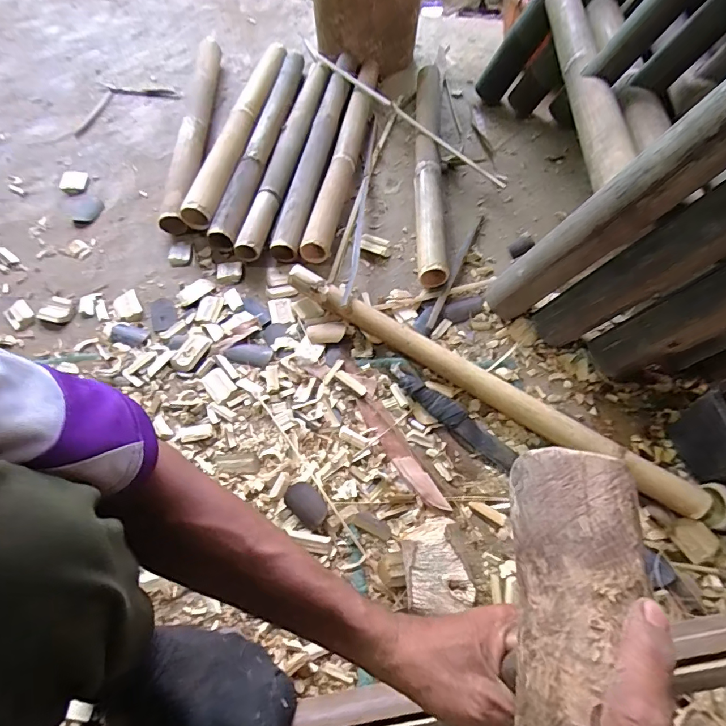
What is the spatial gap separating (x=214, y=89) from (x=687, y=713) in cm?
136.9

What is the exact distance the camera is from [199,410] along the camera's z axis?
638 mm

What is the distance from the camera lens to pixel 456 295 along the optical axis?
0.736m

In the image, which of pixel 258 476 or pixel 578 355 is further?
pixel 578 355

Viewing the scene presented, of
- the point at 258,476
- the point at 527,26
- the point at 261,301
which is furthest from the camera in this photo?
the point at 527,26

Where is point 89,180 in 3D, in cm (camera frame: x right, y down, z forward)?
(-55.2, -36.8, 87.6)

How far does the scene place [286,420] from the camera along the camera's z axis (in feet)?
2.070

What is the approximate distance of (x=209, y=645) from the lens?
1.528 feet

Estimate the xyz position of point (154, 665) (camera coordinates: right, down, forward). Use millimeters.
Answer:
(-202, 294, 421)

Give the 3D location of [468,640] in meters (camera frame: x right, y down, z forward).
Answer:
(0.071, 0.188, 0.294)

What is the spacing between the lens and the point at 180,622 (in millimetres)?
510

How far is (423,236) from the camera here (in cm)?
75.8

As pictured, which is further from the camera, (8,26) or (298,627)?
(8,26)

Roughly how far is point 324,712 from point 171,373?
47.9 cm

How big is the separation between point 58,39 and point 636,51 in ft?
4.351

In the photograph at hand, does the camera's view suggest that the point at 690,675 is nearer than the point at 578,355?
Yes

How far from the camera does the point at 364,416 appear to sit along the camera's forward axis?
24.95 inches

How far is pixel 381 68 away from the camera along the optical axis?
1087 mm

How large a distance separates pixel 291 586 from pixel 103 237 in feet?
2.520

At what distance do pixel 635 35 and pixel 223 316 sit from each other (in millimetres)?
725

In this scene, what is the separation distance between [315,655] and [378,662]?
23.5 centimetres

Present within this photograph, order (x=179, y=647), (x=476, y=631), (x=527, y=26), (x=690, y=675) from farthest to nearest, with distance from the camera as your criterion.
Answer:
(x=527, y=26), (x=179, y=647), (x=690, y=675), (x=476, y=631)

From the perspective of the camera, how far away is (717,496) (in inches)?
20.99
